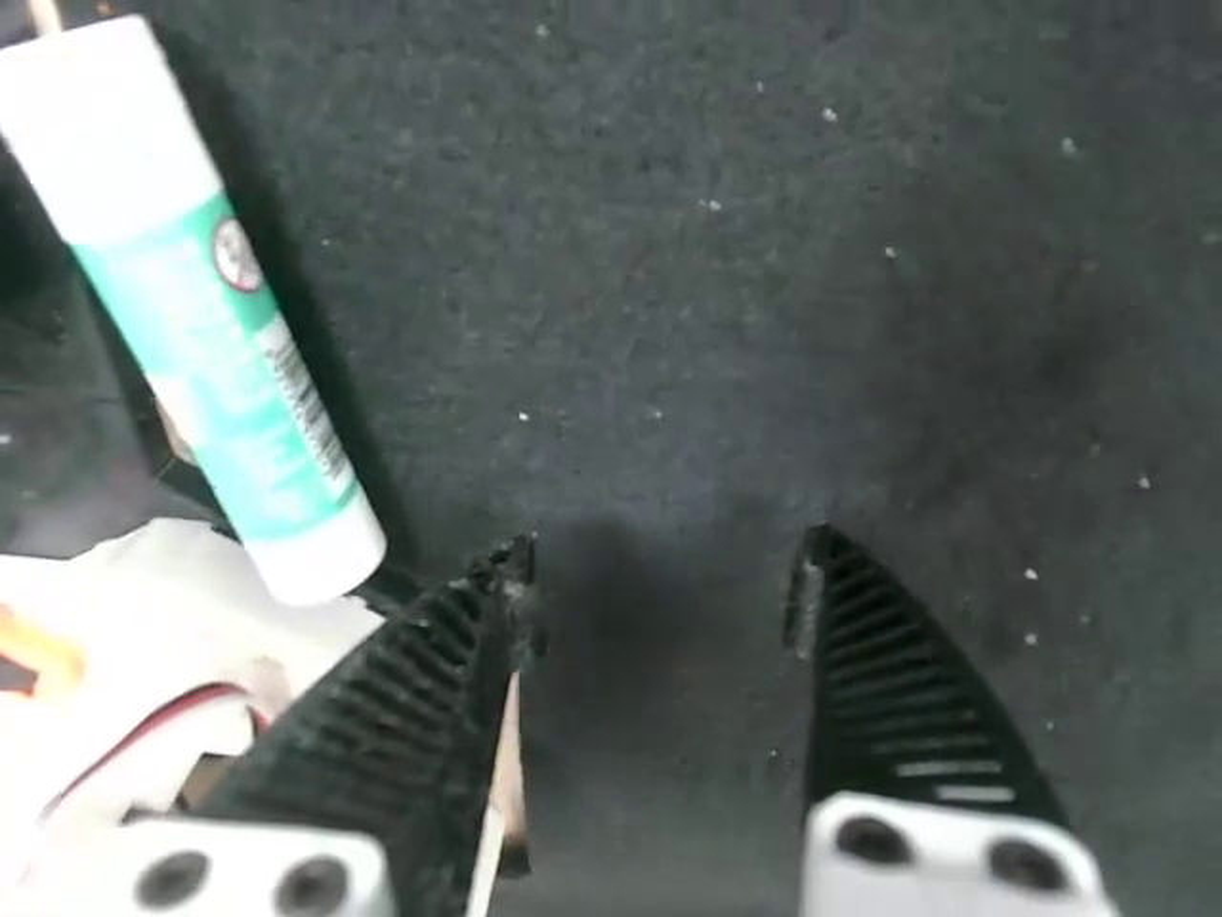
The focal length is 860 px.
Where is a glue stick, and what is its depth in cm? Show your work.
Pixel: (209, 327)
Edges: (54, 35), (321, 600)
Apparent span = √((321 − 54)² + (600 − 35)²) = 625 px
Actual span ≈ 8.2 cm
Distance from the camera = focal length × actual span ÷ apparent span = 860 × 8.2 ÷ 625 = 11.3 cm
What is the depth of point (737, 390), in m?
0.126
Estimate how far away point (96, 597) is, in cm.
15.0
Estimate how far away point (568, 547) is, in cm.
14.5
